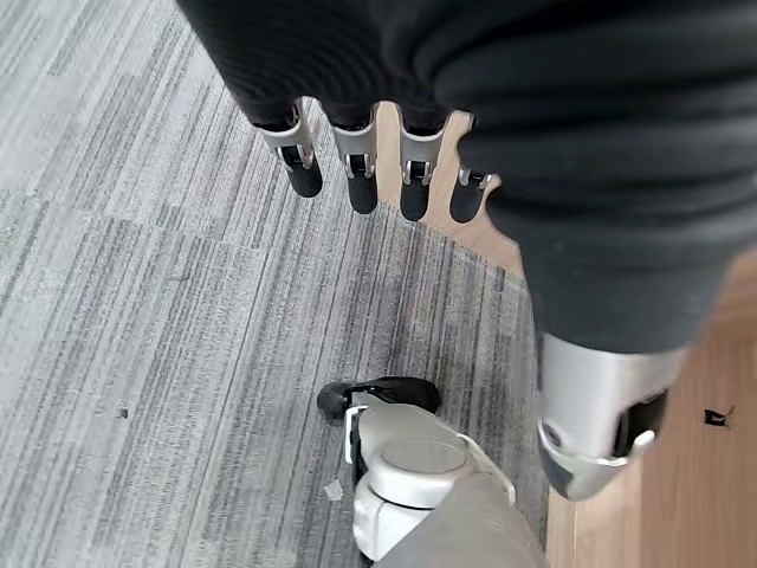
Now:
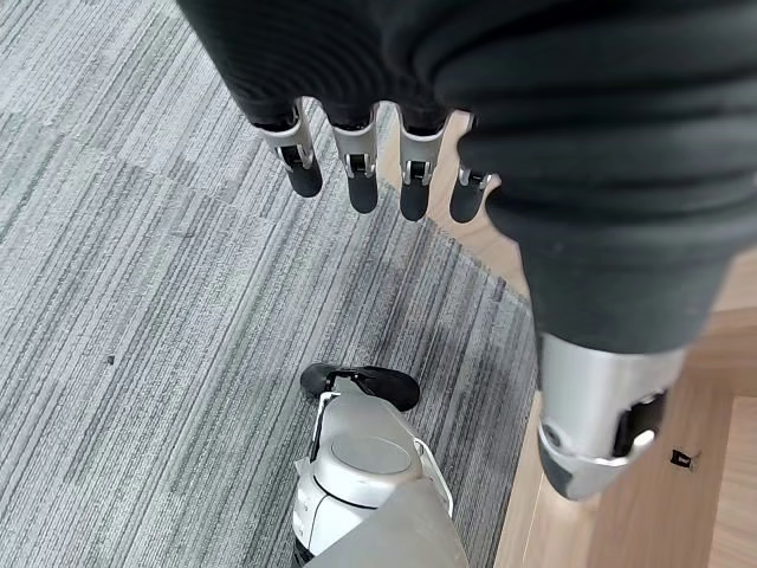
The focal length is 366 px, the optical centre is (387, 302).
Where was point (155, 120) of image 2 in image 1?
[135, 173]
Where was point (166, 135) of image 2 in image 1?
[148, 185]
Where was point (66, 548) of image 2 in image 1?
out of view
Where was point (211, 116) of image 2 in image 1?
[189, 160]
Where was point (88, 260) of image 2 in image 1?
[88, 319]
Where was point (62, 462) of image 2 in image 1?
[88, 525]
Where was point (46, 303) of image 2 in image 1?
[53, 367]
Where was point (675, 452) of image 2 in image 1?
[708, 412]
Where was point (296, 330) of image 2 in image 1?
[305, 354]
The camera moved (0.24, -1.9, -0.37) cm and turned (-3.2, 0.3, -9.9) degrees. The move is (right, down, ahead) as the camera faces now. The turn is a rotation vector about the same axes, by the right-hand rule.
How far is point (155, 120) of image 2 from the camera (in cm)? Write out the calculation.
Match in image 1: (135, 173)
Lens distortion: small
Without the rotation = (135, 173) rotated by (3.2, -0.3, 9.9) degrees = (154, 106)
Shift in y = 106 − 120 = -14 px
Pixels from centre = 106 − 302 = -196 px
Depth = (focal length × move down − pixels from centre × move ahead) / shift = (366 × (-1.9) − (-196) × (-0.37)) / (-14) = (-695.4 − 72.52) / (-14) = -767.92 / (-14) = 54.9 cm
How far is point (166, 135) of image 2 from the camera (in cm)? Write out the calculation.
Match in image 1: (148, 185)
Lens distortion: small
Without the rotation = (148, 185) rotated by (3.2, -0.3, 9.9) degrees = (166, 121)
Shift in y = 121 − 135 = -14 px
Pixels from centre = 121 − 302 = -181 px
Depth = (focal length × move down − pixels from centre × move ahead) / shift = (366 × (-1.9) − (-181) × (-0.37)) / (-14) = (-695.4 − 66.97) / (-14) = -762.37 / (-14) = 54.5 cm
